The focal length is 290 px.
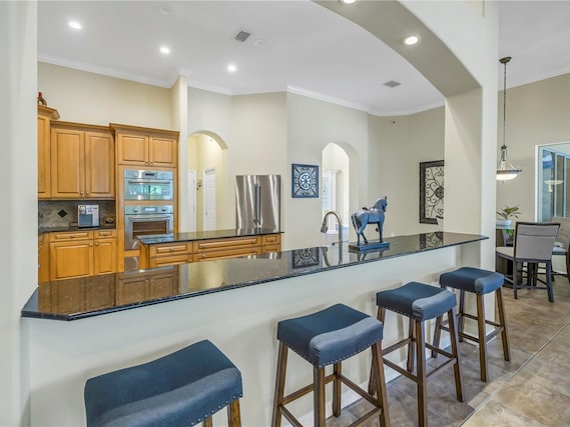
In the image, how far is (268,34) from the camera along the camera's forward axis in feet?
11.7

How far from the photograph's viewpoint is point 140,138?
4.36m

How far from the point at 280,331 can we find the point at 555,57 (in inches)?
220

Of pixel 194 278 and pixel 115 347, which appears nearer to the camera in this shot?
pixel 115 347

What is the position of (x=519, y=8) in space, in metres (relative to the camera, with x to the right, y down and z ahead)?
(2.52, -2.21, 3.17)

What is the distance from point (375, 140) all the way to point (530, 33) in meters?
3.16

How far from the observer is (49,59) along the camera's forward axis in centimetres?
401

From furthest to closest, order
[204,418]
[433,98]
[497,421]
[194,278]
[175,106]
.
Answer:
[433,98]
[175,106]
[497,421]
[194,278]
[204,418]

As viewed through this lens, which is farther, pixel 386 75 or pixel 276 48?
pixel 386 75

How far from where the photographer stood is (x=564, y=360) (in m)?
2.37

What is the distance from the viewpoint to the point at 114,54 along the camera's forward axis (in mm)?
3975

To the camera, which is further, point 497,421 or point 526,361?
point 526,361

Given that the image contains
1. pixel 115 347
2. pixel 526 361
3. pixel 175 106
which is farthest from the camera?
pixel 175 106

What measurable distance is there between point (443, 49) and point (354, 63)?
2.23m

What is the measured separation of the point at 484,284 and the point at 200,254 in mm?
2716

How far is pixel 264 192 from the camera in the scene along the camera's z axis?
5.12 metres

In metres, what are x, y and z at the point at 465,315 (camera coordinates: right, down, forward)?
(1.50, 0.85, 2.45)

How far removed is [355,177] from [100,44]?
495cm

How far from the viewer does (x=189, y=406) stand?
2.85 feet

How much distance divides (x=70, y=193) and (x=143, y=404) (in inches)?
170

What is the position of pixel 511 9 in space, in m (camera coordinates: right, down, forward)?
(2.45, -2.21, 3.19)

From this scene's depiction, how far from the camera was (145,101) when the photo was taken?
15.6 ft

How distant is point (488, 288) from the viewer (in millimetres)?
2148
